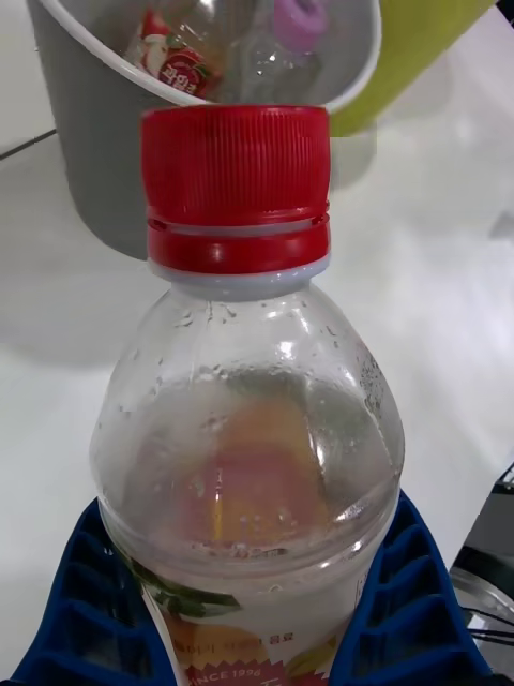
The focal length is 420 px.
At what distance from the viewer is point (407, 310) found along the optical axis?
1.668ft

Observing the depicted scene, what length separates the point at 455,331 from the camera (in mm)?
531

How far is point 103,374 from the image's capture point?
358mm

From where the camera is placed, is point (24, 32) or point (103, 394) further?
point (24, 32)

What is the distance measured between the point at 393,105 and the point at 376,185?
0.477 feet

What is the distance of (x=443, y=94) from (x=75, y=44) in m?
0.630

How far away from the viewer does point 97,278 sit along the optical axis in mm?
375

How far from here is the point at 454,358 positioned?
0.520 m

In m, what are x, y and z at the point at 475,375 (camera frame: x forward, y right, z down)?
(0.527, 0.277, 0.038)

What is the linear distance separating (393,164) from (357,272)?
181 mm

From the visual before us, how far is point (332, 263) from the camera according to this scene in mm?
480

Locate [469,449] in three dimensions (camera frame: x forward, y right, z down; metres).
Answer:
(0.495, 0.253, 0.123)

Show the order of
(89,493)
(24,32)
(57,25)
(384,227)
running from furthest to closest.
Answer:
(384,227)
(24,32)
(89,493)
(57,25)

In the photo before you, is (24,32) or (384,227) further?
(384,227)

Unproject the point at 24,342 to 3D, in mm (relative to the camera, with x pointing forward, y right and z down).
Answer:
(341, -189, -2)

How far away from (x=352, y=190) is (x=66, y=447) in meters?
0.426

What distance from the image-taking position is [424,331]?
0.511 m

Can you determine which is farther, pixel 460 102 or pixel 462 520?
pixel 460 102

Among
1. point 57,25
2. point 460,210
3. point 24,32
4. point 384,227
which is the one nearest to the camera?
point 57,25

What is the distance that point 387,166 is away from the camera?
1.810 ft

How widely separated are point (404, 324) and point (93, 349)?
13.66 inches

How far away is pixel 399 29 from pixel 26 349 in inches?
16.95

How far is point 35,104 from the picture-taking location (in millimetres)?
387
